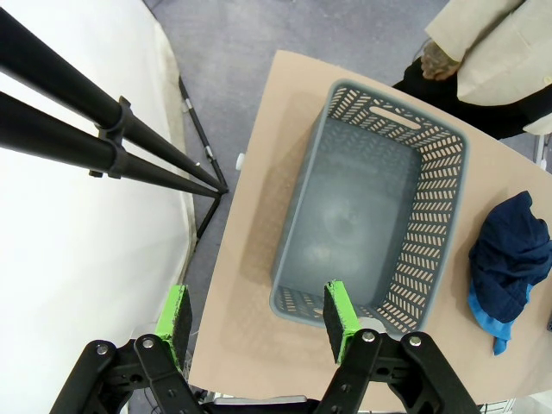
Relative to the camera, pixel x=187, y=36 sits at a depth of 134 cm.
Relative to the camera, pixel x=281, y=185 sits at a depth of 48 cm.
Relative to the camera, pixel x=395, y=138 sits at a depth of 49 cm.
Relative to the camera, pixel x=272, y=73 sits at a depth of 48 cm.
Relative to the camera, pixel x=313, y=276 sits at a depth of 49 cm.
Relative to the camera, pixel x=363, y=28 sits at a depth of 141 cm.
